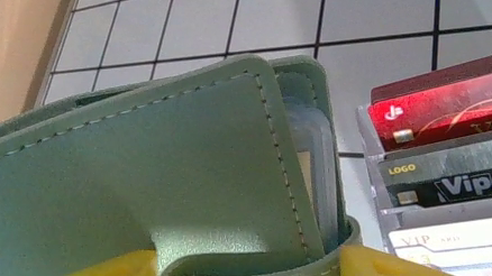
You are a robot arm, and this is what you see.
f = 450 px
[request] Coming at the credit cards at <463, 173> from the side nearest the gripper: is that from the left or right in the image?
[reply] left
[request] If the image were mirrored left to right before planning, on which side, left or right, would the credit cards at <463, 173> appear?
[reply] left
